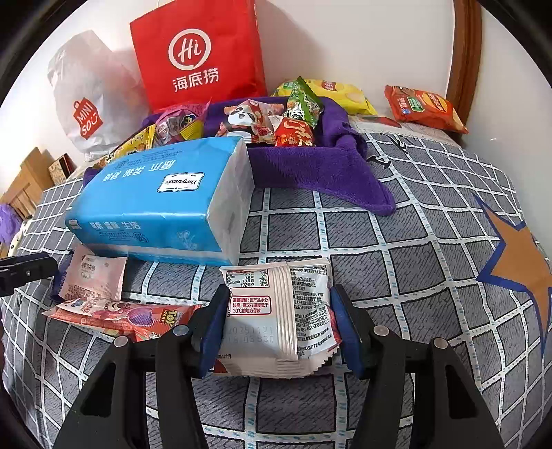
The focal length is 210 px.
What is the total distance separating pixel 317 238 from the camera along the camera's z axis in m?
0.149

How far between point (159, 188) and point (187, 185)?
0.020 meters

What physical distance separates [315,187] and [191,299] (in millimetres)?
132

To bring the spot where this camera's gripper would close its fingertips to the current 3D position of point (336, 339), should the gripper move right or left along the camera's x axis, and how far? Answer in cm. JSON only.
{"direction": "right", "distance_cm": 2.5}

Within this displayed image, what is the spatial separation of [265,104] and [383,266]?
0.231 m

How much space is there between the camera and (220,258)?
125 mm

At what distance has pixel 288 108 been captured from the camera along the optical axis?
0.240m

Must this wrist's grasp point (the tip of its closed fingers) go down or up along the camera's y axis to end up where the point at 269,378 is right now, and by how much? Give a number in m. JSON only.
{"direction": "down", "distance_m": 0.036}

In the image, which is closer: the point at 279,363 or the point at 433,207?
the point at 279,363

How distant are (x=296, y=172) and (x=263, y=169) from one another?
0.028 meters

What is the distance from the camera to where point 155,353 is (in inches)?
2.44

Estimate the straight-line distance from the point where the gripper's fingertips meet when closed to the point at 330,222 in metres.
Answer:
0.065

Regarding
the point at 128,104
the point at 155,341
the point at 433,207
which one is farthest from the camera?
the point at 128,104

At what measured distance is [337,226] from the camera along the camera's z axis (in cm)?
15.4

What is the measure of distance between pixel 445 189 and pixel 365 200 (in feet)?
0.364

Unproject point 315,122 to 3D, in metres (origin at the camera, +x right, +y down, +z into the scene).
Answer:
(0.043, -0.140, 0.237)

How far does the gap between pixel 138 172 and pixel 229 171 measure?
70mm

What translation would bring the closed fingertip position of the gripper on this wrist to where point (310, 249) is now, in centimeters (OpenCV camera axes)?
(1.9, -2.7, 1.4)

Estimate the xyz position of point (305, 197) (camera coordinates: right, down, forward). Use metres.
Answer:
(0.020, -0.032, 0.177)

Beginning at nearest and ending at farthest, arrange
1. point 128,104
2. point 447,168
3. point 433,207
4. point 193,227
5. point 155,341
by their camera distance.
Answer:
point 155,341
point 193,227
point 433,207
point 447,168
point 128,104

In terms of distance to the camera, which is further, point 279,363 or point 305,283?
point 305,283

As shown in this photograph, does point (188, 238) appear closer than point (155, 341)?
No

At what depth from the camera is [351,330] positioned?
0.076 metres

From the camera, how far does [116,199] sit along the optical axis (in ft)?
0.355

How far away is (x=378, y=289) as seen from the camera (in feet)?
0.389

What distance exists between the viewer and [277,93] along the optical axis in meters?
0.313

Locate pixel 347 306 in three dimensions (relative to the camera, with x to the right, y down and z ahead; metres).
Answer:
(0.030, 0.032, 0.090)
